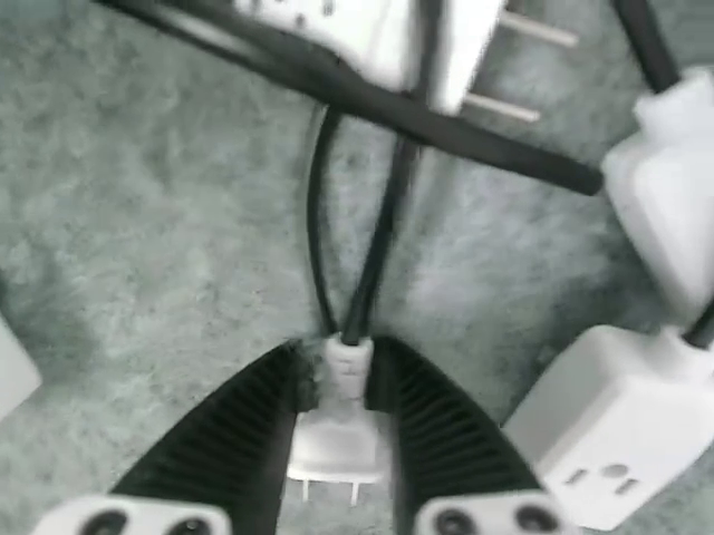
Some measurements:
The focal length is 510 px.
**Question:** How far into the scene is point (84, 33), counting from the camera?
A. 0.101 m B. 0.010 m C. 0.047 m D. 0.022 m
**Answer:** A

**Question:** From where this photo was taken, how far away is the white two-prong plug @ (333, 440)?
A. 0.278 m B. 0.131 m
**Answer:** B

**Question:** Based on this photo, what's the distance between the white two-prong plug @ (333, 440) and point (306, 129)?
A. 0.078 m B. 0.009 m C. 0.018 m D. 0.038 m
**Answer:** A

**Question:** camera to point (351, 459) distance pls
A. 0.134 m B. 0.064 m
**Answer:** A

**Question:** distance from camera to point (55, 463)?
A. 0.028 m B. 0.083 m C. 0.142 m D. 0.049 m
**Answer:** C

